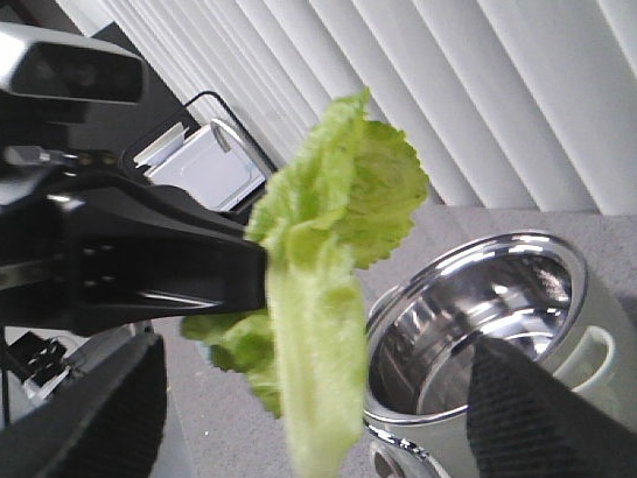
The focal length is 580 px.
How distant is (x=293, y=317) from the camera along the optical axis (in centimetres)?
17.6

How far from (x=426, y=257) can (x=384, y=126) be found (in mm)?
801

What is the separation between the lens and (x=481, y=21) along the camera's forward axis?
709mm

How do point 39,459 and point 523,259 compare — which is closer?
point 39,459

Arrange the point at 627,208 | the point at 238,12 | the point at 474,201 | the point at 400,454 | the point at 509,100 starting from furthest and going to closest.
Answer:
1. the point at 238,12
2. the point at 474,201
3. the point at 509,100
4. the point at 627,208
5. the point at 400,454

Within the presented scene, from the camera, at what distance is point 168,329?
1.568m

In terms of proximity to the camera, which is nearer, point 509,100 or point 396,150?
point 396,150

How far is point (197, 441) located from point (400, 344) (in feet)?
1.663

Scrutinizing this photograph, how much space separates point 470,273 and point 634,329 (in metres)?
0.175

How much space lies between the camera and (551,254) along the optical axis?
52.0cm

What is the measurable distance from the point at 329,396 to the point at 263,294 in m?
0.055

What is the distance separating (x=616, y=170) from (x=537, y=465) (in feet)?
2.273

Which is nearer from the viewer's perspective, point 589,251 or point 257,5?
point 589,251

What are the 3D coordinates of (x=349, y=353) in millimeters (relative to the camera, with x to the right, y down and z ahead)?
(9, 31, 158)

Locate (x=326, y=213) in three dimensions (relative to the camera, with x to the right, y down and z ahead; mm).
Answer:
(3, -8, 193)

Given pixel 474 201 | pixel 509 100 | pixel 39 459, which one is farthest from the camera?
pixel 474 201

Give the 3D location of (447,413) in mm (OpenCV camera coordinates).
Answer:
(95, 128, 427)

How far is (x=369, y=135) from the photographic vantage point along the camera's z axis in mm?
212

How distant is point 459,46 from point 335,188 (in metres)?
0.638

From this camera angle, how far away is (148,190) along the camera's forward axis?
239 millimetres

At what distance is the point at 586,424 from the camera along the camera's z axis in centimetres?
8.4

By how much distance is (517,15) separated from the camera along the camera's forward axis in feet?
2.112

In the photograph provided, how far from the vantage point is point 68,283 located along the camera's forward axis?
213 millimetres
